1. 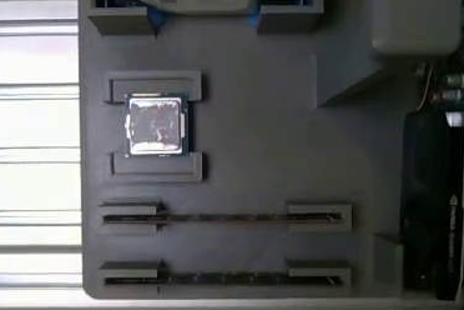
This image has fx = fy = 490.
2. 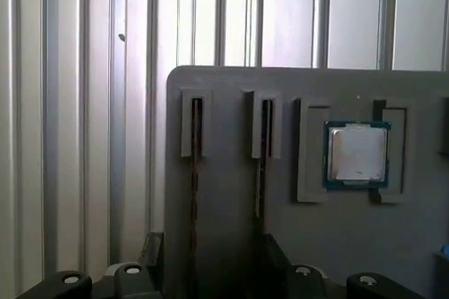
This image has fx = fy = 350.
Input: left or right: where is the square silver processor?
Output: right
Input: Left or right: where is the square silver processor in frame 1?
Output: left
